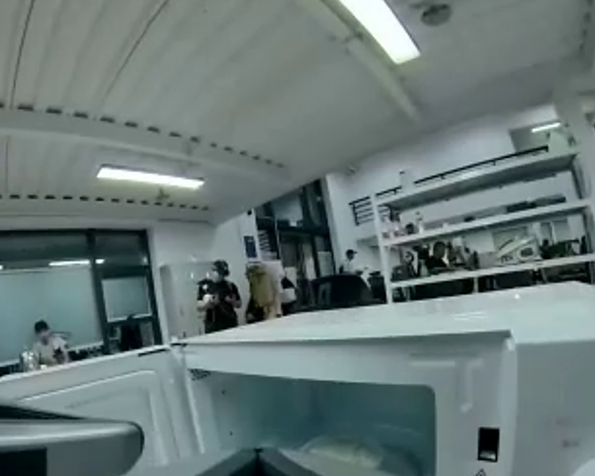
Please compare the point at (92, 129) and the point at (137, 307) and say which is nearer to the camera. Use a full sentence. Between the point at (92, 129) and the point at (137, 307), the lens is nearest to the point at (92, 129).
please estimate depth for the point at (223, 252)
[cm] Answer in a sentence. The distance between the camera and the point at (223, 252) comes out to 566 cm.
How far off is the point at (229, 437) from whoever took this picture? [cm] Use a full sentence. Relative to the camera, the point at (229, 437) sits at a depth of 34 cm.
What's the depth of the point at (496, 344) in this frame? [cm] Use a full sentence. Relative to the camera, the point at (496, 344) sits at a depth of 14 cm.
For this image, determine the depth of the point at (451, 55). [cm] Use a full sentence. The z-distance from the camera to the point at (451, 55) is 252 cm.
